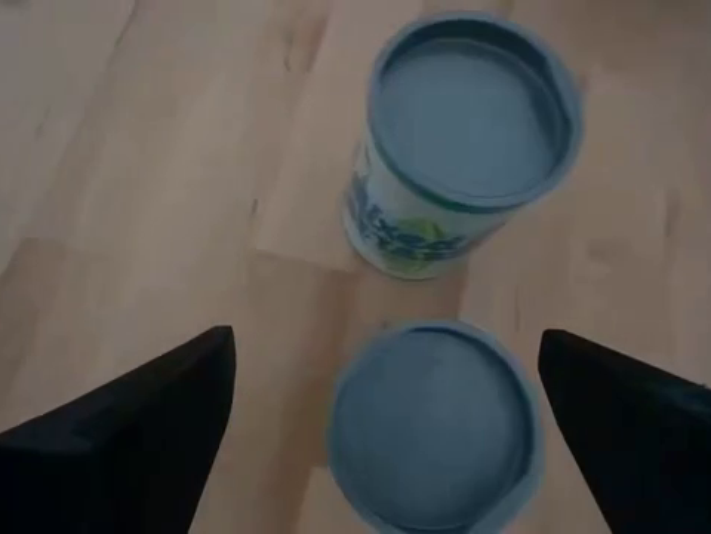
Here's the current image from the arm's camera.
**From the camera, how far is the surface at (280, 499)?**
0.182 m

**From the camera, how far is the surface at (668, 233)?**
0.232 m

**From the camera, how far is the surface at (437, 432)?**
0.149 m

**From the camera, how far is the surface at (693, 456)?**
0.066 m

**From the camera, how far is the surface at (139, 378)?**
0.076 m

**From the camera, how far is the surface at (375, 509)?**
0.140 m

